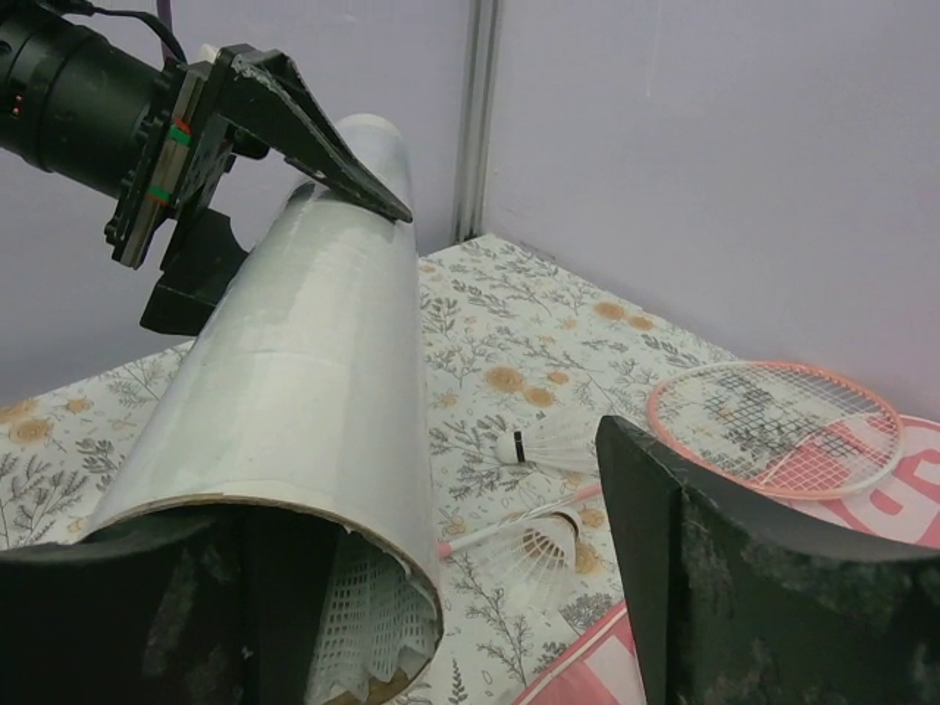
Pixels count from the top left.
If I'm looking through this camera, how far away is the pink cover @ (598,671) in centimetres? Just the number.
33.8
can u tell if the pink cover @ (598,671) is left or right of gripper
right
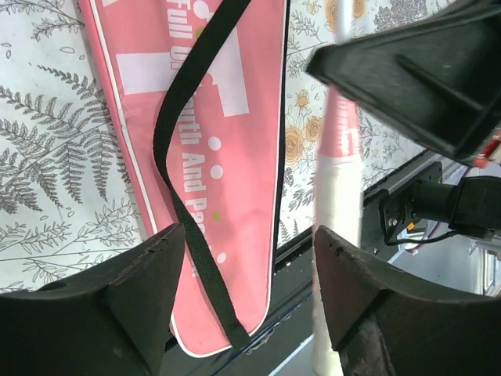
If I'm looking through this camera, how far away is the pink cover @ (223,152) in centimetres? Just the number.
26.1
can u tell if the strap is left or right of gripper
left
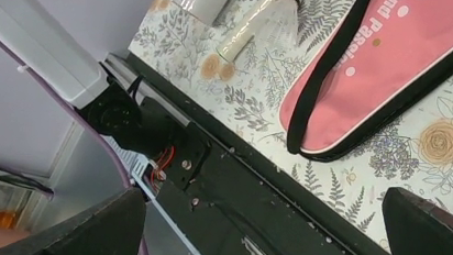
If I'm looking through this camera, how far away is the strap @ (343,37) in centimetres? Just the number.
45.3
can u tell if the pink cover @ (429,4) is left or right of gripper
right
